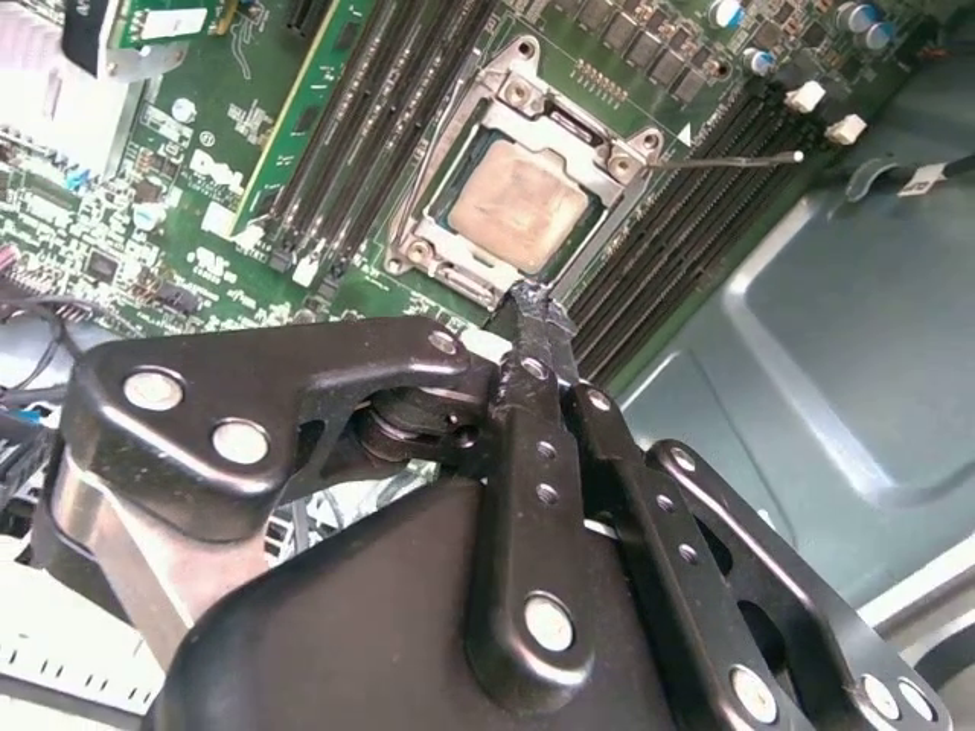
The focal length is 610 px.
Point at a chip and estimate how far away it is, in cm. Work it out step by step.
Pixel: (520, 206)
Edge pixels: (490, 251), (553, 154)
Apparent size = √((553 - 490)² + (251 - 154)²) = 116 px
Real size ≈ 4.3 cm
Distance = focal length × real size / apparent size = 610 × 4.3 / 116 = 22.6 cm
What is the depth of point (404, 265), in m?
0.247
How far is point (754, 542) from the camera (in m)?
0.101
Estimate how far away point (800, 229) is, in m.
0.233
